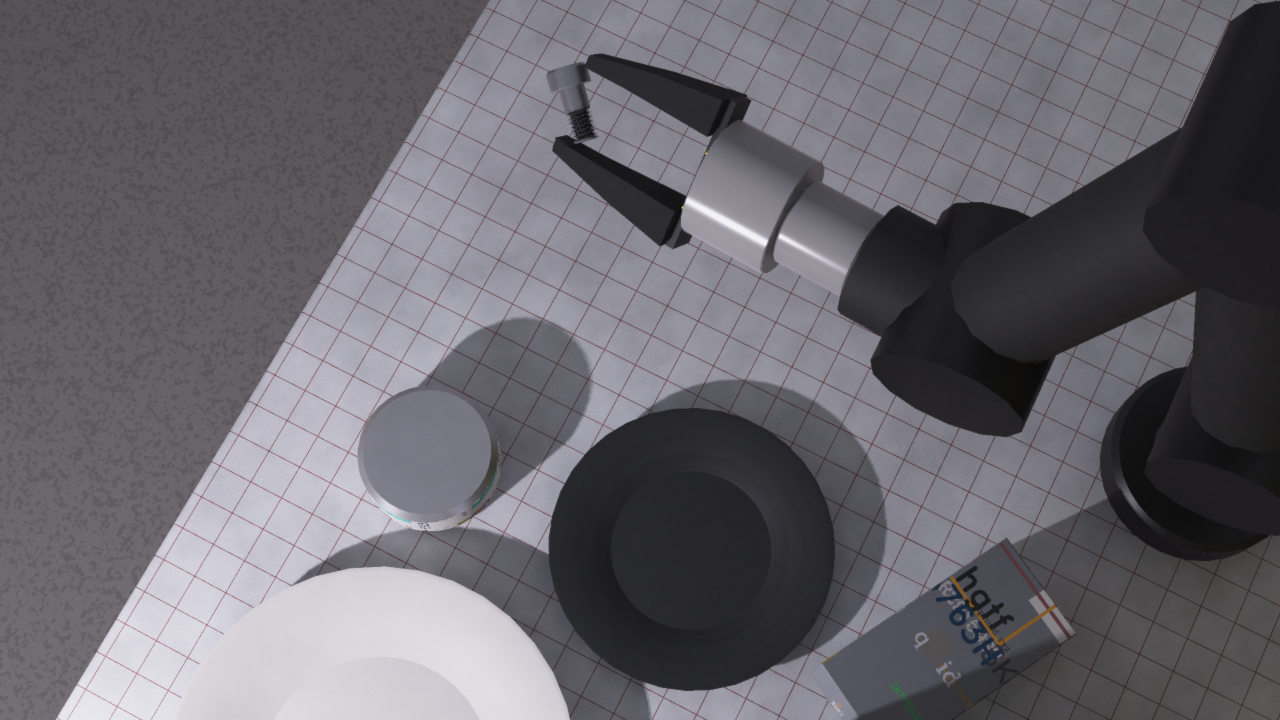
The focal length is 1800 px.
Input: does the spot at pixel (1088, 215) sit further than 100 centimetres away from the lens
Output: nope
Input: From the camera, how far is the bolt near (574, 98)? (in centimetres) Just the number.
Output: 103.9
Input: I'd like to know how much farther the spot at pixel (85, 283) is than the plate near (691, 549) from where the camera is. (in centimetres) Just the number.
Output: 79.3
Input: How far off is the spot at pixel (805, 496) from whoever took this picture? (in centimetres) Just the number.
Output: 109.4
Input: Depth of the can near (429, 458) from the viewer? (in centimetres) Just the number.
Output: 107.8
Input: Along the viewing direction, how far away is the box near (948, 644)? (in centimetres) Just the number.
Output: 102.5
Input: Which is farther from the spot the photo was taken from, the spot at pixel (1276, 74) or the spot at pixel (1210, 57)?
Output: spot at pixel (1210, 57)
